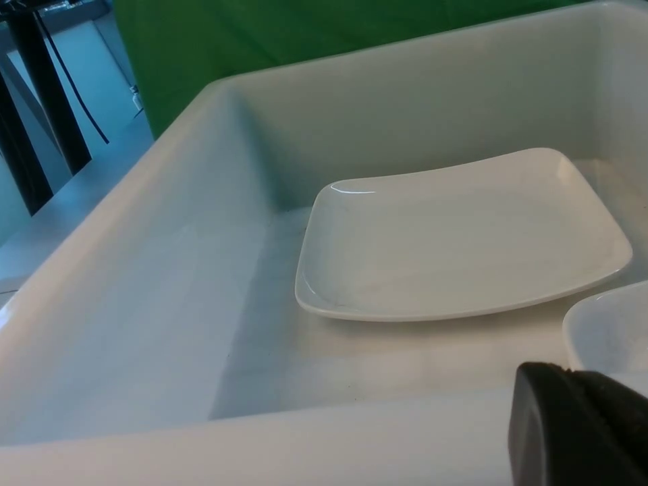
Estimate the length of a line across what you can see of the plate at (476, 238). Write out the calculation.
Real span ≈ 22.9 cm
Edge pixels: (297, 266), (609, 214)
Apparent span = √((609 - 297)² + (266 - 214)²) = 316 px
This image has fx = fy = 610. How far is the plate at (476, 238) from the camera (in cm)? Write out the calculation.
Distance from the camera = focal length · real span / apparent span = 610 · 22.9 / 316 = 44.2 cm
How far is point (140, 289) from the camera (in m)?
0.329
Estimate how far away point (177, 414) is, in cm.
33.2
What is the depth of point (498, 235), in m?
0.470
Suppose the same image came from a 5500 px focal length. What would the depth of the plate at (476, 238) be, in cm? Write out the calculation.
Distance from the camera = focal length · real span / apparent span = 5500 · 22.9 / 316 = 398.6 cm
